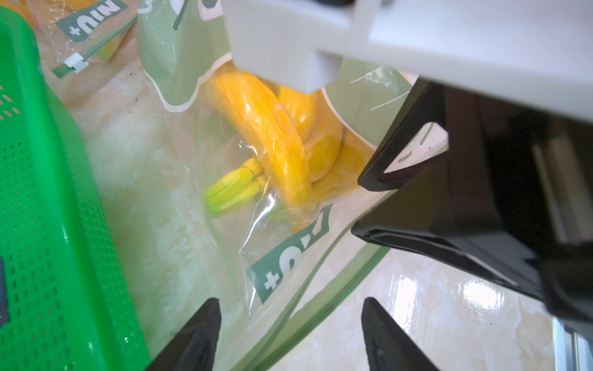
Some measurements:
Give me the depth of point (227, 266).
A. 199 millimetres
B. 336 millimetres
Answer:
A. 199 millimetres
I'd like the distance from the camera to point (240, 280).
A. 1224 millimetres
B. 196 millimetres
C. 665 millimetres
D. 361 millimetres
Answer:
B. 196 millimetres
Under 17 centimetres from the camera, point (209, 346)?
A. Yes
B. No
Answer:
A. Yes
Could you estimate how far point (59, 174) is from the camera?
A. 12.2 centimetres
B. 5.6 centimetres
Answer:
A. 12.2 centimetres
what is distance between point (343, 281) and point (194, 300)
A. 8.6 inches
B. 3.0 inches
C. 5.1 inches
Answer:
C. 5.1 inches
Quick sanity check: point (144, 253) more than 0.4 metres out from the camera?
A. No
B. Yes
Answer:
A. No
